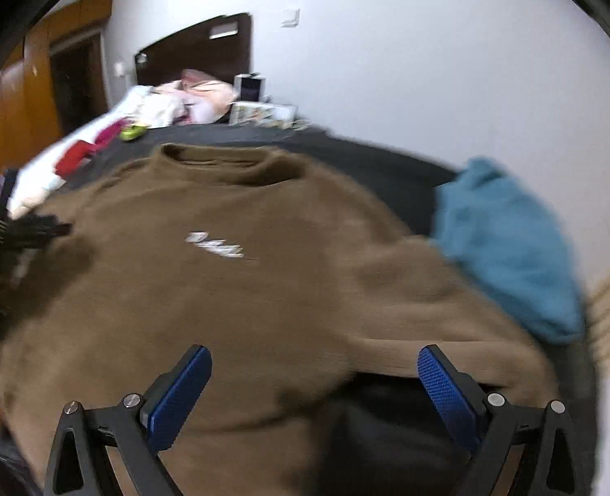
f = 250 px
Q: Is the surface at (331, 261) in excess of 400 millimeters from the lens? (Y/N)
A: N
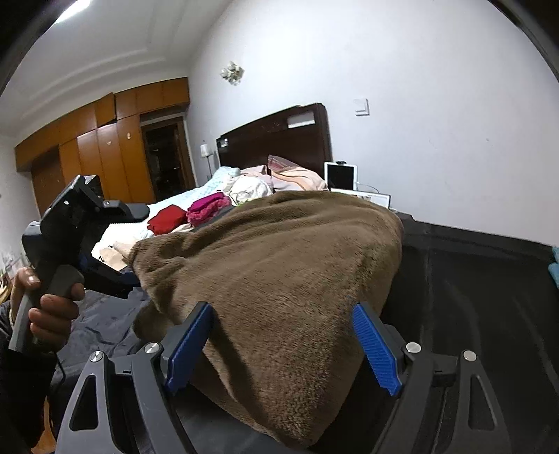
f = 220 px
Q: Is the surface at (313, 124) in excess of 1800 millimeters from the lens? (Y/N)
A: N
